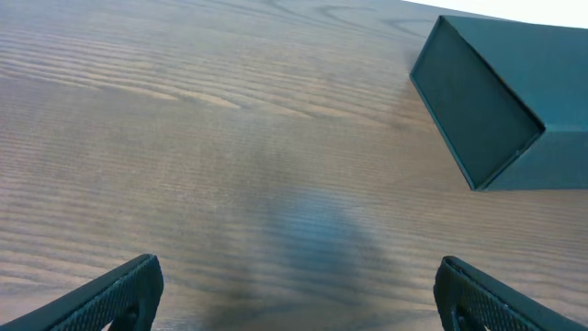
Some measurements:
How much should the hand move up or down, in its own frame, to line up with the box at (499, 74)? up: 1.2 inches
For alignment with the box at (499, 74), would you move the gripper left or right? right
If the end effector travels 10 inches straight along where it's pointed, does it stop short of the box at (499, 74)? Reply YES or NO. NO
